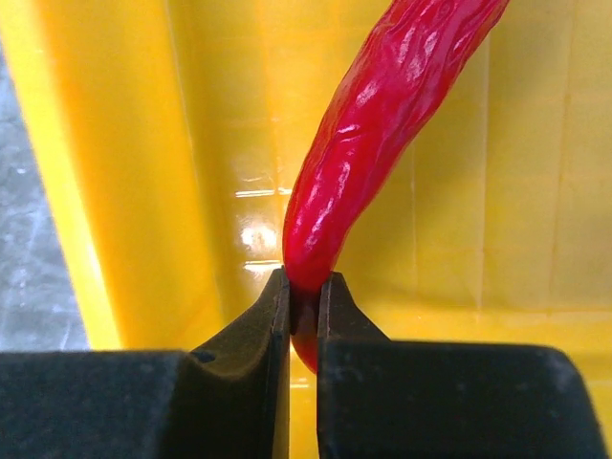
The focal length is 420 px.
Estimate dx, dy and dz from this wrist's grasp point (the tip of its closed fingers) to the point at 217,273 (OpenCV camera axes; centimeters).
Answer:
(-3.9, 0.0, 2.1)

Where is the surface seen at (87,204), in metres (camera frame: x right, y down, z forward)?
(-0.055, -0.006, 0.108)

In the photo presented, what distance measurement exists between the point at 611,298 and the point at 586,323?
0.54 inches

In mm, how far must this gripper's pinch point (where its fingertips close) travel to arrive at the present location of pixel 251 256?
34

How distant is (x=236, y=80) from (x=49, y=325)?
146 mm

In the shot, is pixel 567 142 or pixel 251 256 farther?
pixel 251 256

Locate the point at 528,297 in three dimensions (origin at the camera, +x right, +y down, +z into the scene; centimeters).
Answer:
(8.9, 2.7, 16.0)

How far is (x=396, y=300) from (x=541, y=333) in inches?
2.40

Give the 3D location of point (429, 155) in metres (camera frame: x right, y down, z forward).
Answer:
(0.045, -0.027, 0.148)

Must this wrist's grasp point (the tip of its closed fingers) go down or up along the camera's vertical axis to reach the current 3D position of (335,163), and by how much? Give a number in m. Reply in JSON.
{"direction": "up", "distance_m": 0.035}

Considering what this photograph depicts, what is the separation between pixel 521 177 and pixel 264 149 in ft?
0.31

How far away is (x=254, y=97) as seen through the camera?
0.15 meters

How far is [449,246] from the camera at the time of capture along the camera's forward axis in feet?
0.52

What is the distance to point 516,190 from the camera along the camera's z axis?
148 millimetres

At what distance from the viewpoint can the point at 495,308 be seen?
0.536 ft

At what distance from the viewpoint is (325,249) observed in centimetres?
11.9

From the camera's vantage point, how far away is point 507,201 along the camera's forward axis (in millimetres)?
149

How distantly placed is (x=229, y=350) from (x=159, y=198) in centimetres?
7.4

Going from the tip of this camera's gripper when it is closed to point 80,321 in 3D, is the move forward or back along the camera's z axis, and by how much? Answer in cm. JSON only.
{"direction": "forward", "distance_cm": 4.7}

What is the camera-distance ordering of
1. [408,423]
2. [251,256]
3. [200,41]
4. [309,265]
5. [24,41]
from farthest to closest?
[251,256] > [200,41] > [309,265] > [24,41] > [408,423]

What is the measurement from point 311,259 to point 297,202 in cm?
1.7

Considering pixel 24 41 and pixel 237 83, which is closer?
pixel 24 41

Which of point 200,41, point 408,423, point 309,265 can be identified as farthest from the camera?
point 200,41

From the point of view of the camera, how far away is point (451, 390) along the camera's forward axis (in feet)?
0.10

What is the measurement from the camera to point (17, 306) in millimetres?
199

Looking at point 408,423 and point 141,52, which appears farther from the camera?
point 141,52

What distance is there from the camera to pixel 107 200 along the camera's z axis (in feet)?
0.37
